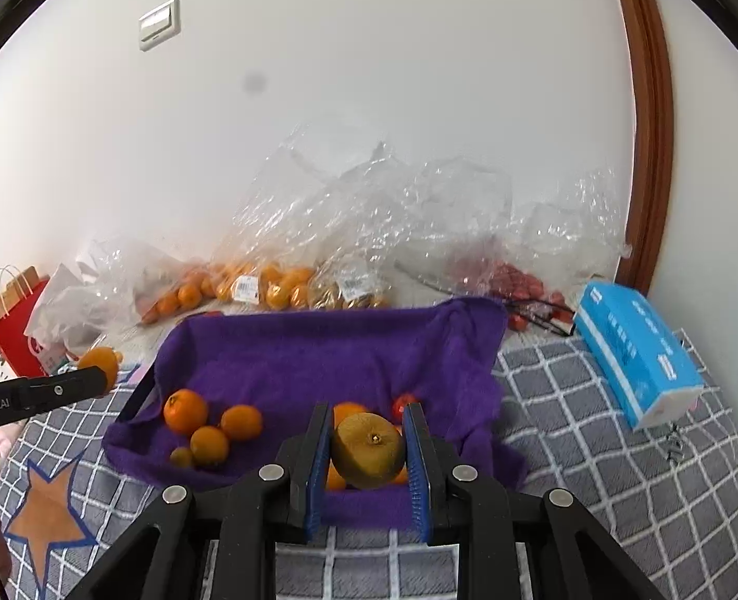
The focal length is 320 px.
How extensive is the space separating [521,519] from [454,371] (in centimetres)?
21.2

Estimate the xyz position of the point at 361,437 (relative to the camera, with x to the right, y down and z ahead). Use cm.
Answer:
(-0.2, 4.5, 9.9)

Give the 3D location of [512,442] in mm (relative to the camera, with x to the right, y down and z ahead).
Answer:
(114, 110, 217)

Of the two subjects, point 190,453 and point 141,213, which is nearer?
point 190,453

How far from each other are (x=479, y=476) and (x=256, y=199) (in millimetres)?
421

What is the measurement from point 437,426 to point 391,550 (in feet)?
0.35

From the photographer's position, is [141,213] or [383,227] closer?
[383,227]

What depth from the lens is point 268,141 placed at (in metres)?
0.42

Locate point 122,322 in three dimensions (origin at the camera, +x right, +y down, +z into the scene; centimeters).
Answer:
(-43.9, 2.9, 44.8)

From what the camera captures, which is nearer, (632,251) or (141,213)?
(632,251)

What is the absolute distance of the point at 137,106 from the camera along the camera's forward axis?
0.38 metres

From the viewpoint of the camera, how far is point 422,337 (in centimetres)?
31.3

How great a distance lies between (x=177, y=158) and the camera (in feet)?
1.42

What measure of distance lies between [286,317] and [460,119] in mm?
359

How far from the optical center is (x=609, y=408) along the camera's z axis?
21.4cm

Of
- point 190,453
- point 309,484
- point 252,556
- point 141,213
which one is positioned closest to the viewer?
point 252,556

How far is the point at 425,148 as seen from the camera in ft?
1.38

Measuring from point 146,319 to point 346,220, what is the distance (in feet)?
1.15

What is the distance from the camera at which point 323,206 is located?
423mm

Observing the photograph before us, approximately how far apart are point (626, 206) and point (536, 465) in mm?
494

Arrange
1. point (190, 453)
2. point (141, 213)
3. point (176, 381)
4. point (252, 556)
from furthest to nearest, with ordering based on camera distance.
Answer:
point (141, 213) → point (176, 381) → point (190, 453) → point (252, 556)

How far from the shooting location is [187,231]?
499 millimetres

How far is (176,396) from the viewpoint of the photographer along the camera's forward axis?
243 millimetres
